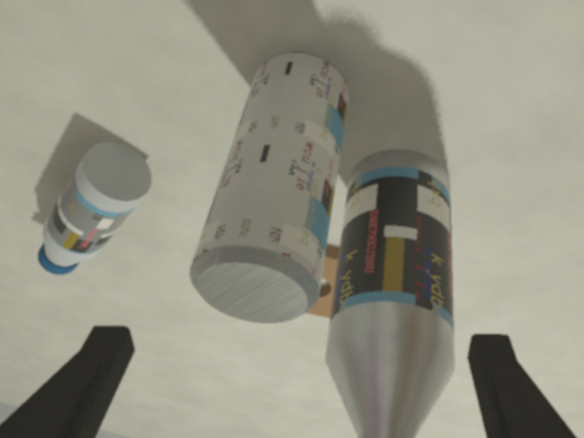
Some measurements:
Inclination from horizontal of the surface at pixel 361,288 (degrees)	90
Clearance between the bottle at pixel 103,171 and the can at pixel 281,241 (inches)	4
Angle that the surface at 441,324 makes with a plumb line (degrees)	0
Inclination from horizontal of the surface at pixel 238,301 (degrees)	0
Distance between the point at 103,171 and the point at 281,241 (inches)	7
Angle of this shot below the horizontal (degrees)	39
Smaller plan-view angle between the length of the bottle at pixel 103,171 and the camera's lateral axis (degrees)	55
